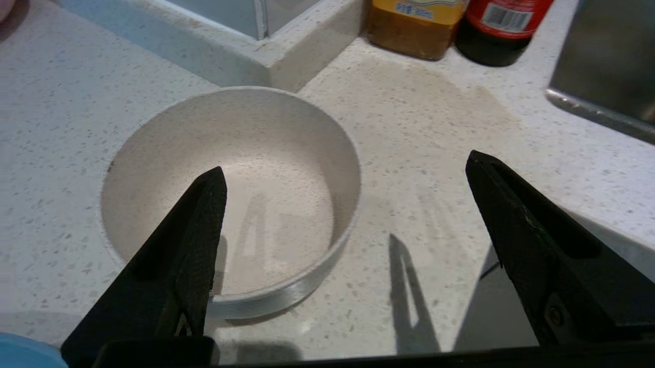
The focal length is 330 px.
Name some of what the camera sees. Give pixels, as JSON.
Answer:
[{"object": "cream bowl", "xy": [230, 194]}]

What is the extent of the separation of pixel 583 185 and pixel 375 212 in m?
0.15

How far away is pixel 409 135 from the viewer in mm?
245

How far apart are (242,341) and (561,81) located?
32.6cm

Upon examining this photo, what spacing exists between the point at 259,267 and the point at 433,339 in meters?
0.10

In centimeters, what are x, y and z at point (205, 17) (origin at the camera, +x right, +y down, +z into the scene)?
(-9.0, -12.6, 24.4)

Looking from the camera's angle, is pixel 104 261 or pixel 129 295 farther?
pixel 104 261

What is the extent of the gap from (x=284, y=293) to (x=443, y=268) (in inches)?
3.75

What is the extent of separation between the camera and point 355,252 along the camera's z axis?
0.611 ft

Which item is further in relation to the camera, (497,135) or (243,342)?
(497,135)

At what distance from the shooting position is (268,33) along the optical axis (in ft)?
0.76

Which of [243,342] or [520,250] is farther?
[243,342]

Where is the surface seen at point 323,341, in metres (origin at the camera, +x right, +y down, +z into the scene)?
(-0.002, 0.073, 0.157)

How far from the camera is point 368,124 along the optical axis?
0.25 metres

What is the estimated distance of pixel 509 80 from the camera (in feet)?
0.95

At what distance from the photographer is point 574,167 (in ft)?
0.77

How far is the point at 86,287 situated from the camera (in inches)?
6.59

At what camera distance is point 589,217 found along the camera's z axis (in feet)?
0.69
